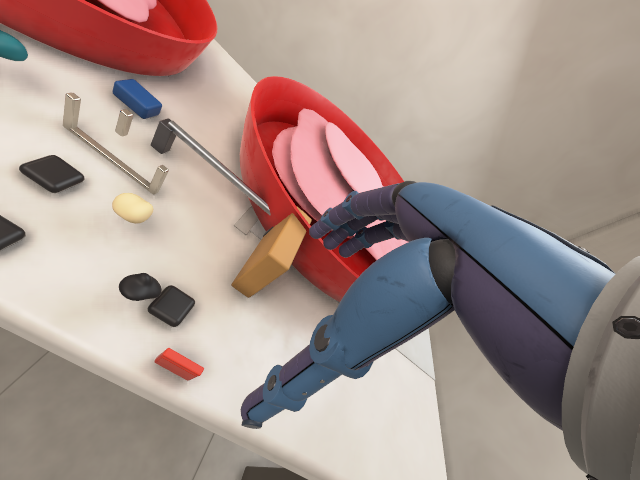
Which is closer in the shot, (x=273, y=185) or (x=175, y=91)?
(x=273, y=185)

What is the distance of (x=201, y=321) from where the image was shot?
363 millimetres

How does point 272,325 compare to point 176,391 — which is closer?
point 176,391

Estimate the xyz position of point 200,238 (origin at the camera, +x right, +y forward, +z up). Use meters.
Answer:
(-0.205, 0.429, 0.003)

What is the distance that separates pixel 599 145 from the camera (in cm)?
162.4

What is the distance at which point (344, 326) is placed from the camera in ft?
0.31

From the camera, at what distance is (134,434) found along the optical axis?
78.9cm

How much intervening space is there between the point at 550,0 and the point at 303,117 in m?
1.63

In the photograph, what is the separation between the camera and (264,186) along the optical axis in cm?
47.4

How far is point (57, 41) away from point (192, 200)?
0.32m

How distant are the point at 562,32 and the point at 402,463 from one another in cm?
214.4

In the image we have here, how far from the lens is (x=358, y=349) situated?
9.4cm

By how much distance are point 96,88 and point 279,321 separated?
523 mm

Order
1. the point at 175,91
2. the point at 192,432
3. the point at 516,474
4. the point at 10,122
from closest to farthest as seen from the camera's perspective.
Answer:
the point at 10,122, the point at 175,91, the point at 192,432, the point at 516,474

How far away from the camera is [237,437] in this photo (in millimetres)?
333

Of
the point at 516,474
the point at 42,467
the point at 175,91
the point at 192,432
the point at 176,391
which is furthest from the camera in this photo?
the point at 516,474

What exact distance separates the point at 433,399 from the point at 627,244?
2.16 meters

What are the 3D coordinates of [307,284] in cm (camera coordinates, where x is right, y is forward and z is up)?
(-2.7, 54.9, -9.8)

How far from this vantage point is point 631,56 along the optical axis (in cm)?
136.1

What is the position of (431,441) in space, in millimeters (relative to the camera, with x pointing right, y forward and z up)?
(253, 565, -456)

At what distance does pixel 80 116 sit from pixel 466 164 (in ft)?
6.96

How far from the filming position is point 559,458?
1.33 meters

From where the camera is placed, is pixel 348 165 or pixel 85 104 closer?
pixel 85 104
